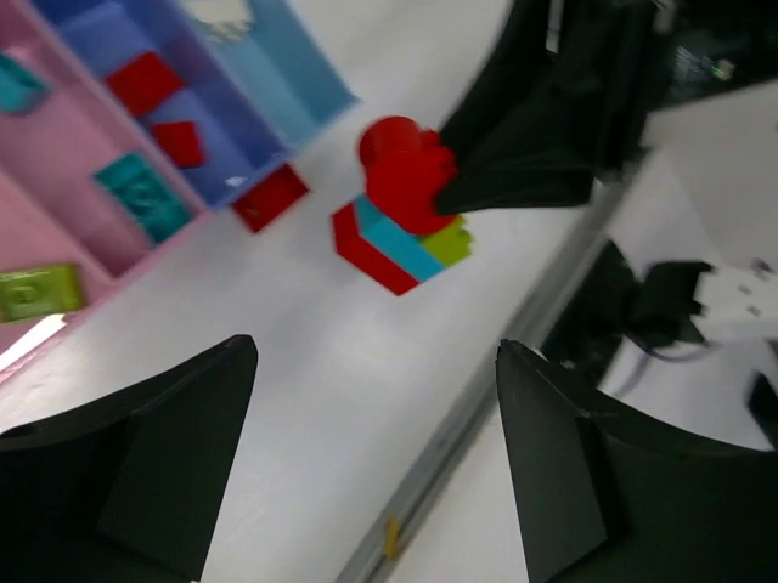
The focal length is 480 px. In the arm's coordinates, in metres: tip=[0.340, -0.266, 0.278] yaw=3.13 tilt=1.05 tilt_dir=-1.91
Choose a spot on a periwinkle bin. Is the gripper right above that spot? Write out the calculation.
Periwinkle bin: at (110, 33)
Going straight down, the gripper lands at: (220, 340)
Gap right in the picture ≈ -0.089 m
Gap up in the picture ≈ 0.224 m
Picture right, in the arm's axes = (cos(yaw), sin(yaw)) = (cos(3.13), sin(3.13)) = (-1.000, 0.012)
Picture up, in the arm's axes = (-sin(yaw), cos(yaw)) = (-0.012, -1.000)
Move = gap right × picture right + gap up × picture up = -0.089 × (-1.000, 0.012) + 0.224 × (-0.012, -1.000) = (0.086, -0.225) m
Goal = tip + move = (0.340, -0.266) + (0.086, -0.225) = (0.426, -0.491) m
Distance to move = √(0.086² + (-0.225)²) = 0.241 m
Lined up (within 0.02 m)? 0.241 ≥ 0.02, so no
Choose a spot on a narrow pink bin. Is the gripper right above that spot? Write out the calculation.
Narrow pink bin: at (41, 163)
Going straight down, the gripper lands at: (220, 340)
Gap right in the picture ≈ -0.124 m
Gap up in the picture ≈ 0.121 m
Picture right, in the arm's axes = (cos(yaw), sin(yaw)) = (cos(3.13), sin(3.13)) = (-1.000, 0.012)
Picture up, in the arm's axes = (-sin(yaw), cos(yaw)) = (-0.012, -1.000)
Move = gap right × picture right + gap up × picture up = -0.124 × (-1.000, 0.012) + 0.121 × (-0.012, -1.000) = (0.123, -0.122) m
Goal = tip + move = (0.340, -0.266) + (0.123, -0.122) = (0.463, -0.388) m
Distance to move = √(0.123² + (-0.122)²) = 0.173 m
Lined up (within 0.02 m)? 0.173 ≥ 0.02, so no
